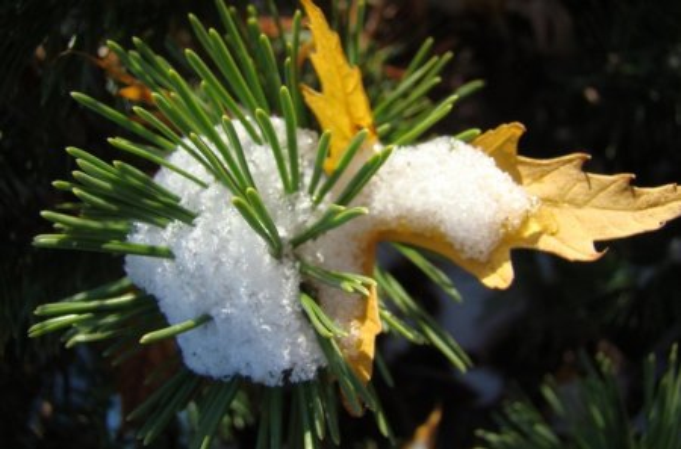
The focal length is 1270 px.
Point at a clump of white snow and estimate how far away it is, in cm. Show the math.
Pixel: (274, 284)
Edges: (159, 306), (507, 176)
Apparent size = √((507 - 159)² + (306 - 176)²) = 371 px
Physical size ≈ 6.5 cm
Distance = focal length × physical size / apparent size = 1270 × 6.5 / 371 = 22.3 cm
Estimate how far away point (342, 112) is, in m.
0.23
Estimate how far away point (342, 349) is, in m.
0.22
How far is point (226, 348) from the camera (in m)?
0.22
